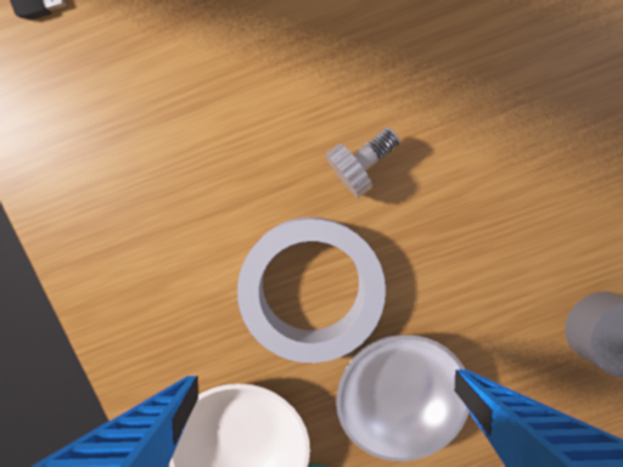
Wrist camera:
Question: Please report the distance between the lens and the bowl at [400, 398].
A. 18.1 centimetres B. 27.9 centimetres
Answer: B

Question: Guess how far point [387, 390] is from the lens.
A. 27.8 centimetres B. 55.7 centimetres C. 111.8 centimetres
Answer: A

Question: How far off is the plug at [34, 7] from whoever took this picture?
A. 23.3 centimetres B. 36.9 centimetres
Answer: A

Question: What is the true 3D distance from the bowl at [400, 398] to the bolt at [363, 158]?
A. 27.5 centimetres B. 19.4 centimetres C. 39.0 centimetres D. 55.4 centimetres
Answer: B

Question: Estimate depth: point [256, 11].
A. 14.8 centimetres B. 24.3 centimetres
Answer: B

Question: What's the camera's distance to point [393, 434]?
A. 15.6 centimetres B. 27.2 centimetres
Answer: B

Question: What's the z-distance of the cylinder at [598, 331] from the camera?
A. 12.2 centimetres B. 5.9 centimetres C. 25.2 centimetres
Answer: C

